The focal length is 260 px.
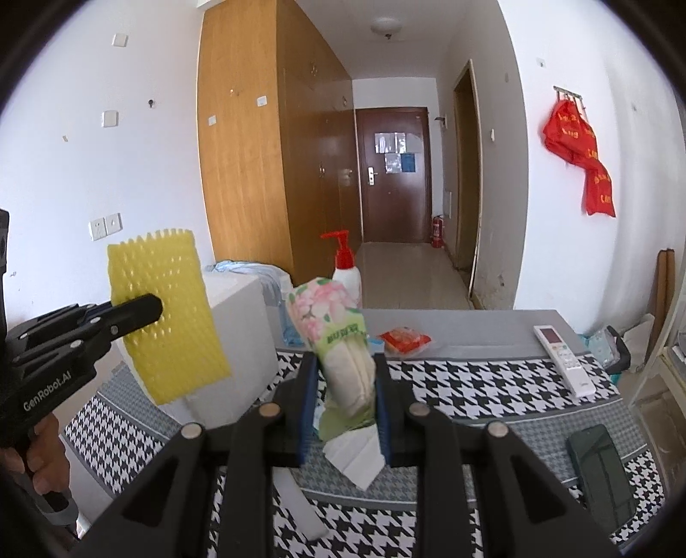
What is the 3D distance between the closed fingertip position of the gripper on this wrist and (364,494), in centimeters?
18.4

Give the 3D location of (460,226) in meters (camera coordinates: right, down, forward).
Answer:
(1.222, -0.679, 2.492)

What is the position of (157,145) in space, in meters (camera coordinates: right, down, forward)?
(-0.995, -0.783, 0.973)

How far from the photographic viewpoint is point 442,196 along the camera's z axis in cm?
331.5

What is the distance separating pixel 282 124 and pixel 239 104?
0.309 meters

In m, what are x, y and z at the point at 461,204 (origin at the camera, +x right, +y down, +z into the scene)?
(1.202, -0.898, 2.390)

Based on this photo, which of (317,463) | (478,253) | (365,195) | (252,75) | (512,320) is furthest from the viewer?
(365,195)

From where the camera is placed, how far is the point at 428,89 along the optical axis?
272.2cm

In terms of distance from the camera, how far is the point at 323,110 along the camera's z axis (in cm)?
181.9

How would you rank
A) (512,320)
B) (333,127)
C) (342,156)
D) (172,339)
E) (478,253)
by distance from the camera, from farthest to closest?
(342,156) → (333,127) → (478,253) → (512,320) → (172,339)

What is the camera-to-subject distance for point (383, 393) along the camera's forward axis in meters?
0.089

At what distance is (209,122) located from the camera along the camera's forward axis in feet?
3.974

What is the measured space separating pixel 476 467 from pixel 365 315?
47.1 cm

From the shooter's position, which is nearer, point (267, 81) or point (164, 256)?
point (164, 256)

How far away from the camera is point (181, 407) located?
242 mm

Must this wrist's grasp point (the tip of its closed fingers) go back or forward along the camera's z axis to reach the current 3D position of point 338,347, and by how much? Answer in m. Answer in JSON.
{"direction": "back", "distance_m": 0.021}

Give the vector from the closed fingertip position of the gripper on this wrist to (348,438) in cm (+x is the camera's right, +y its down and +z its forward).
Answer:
(0.5, 11.9, 11.9)

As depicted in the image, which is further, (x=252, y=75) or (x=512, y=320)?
(x=252, y=75)

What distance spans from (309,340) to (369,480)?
20.3 cm

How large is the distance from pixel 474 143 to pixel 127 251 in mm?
2809

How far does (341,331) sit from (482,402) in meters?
0.294

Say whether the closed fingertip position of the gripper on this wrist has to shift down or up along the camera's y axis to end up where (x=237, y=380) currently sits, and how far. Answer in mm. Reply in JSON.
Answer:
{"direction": "down", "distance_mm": 75}

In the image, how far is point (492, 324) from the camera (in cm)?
45.5

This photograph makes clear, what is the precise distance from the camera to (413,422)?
0.238ft

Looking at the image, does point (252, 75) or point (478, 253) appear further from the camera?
point (478, 253)

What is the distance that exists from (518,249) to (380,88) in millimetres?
3188

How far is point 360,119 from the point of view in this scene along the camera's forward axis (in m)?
3.127
